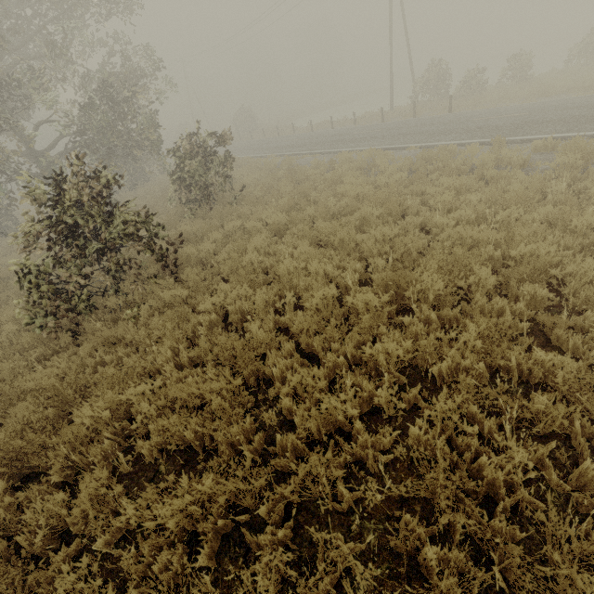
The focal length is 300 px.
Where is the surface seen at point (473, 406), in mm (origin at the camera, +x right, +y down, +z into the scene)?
(1916, 1182, 3219)

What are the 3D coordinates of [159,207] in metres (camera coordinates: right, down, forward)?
(-7.00, -4.55, 15.09)

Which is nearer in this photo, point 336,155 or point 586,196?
point 586,196

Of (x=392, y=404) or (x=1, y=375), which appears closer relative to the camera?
(x=392, y=404)

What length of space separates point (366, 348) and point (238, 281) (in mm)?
3670

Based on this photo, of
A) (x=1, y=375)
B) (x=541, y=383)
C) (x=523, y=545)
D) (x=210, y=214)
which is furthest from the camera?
(x=210, y=214)

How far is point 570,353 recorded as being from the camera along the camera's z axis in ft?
12.1

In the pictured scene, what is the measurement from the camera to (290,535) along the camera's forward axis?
109 inches

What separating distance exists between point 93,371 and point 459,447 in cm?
595

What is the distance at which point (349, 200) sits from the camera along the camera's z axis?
9.12m

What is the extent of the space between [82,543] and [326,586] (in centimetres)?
277

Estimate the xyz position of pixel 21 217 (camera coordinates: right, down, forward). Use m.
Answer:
(-20.36, -5.87, 21.97)

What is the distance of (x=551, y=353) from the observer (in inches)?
142

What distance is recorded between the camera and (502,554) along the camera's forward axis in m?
2.24

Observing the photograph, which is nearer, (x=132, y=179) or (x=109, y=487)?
(x=109, y=487)

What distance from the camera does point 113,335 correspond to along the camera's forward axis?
594 centimetres

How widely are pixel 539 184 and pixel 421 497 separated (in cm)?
741

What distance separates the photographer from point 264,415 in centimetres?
388

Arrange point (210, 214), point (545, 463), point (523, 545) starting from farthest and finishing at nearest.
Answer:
point (210, 214)
point (545, 463)
point (523, 545)

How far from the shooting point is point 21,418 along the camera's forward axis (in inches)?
169

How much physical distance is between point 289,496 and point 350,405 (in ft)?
3.74

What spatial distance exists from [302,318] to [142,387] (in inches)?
101

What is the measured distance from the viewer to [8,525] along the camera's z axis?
3.21 metres
